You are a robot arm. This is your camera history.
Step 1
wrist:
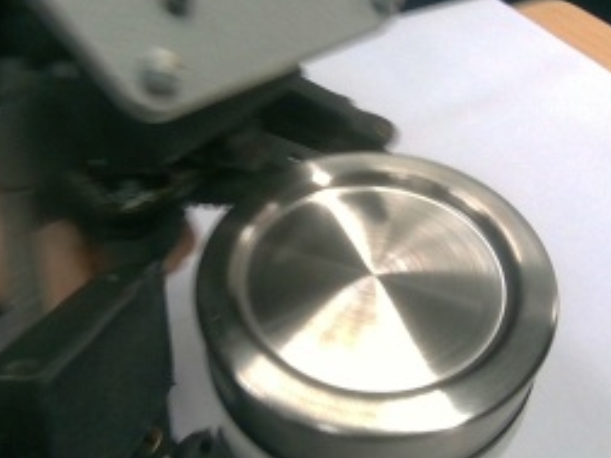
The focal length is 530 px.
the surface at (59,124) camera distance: 12.1 cm
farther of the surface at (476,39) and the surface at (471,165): the surface at (476,39)
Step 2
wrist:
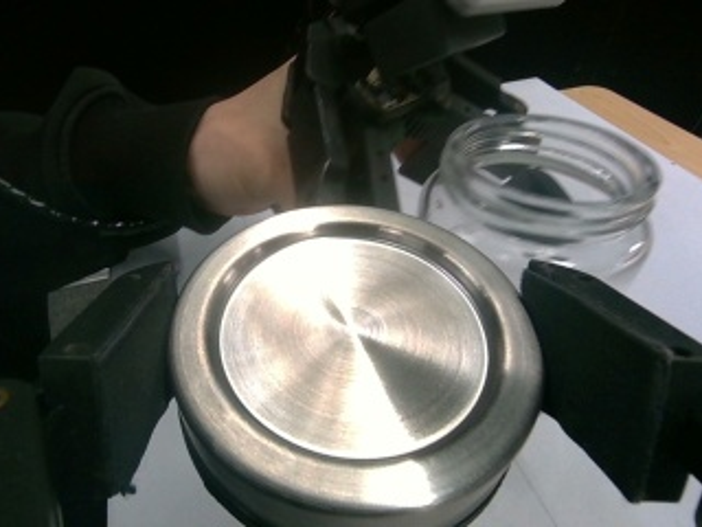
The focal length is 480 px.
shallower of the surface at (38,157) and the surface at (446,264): the surface at (446,264)
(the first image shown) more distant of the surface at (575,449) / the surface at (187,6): the surface at (575,449)
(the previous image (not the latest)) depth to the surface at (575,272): 29.5 cm
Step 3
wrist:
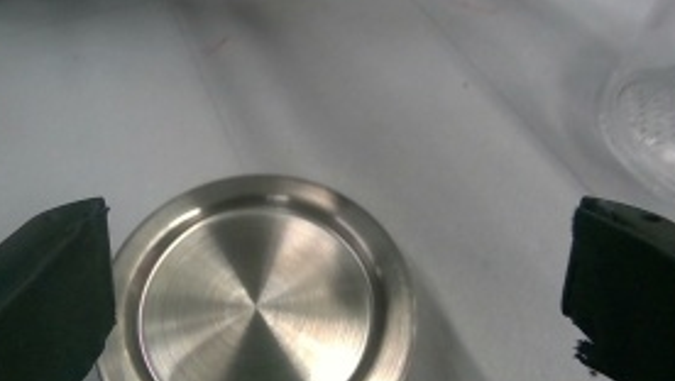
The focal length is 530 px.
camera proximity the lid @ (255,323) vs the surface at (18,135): the lid @ (255,323)
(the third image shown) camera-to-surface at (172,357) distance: 11.0 cm
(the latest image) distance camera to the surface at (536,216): 15.9 cm
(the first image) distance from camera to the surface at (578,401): 24.3 cm
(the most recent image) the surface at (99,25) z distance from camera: 20.2 cm
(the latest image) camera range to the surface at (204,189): 13.4 cm
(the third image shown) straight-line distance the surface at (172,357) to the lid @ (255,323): 1.9 cm
